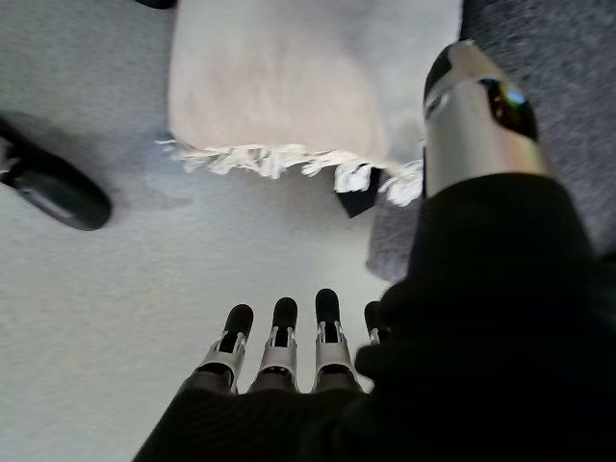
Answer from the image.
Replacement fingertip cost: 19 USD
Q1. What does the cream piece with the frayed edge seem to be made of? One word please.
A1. Fabric

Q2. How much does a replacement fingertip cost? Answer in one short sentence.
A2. A replacement fingertip costs 19 USD.

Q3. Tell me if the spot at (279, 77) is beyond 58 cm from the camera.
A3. no

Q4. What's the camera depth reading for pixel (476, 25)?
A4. 24.6 cm or so.

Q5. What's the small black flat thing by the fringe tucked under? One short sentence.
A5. It's tucked under the fringed cream cloth.

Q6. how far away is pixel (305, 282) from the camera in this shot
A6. Approximately 59.9 cm.

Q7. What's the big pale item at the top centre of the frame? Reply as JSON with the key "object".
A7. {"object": "fringed cloth"}

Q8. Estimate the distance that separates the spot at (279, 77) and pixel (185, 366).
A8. roughly 50.0 cm

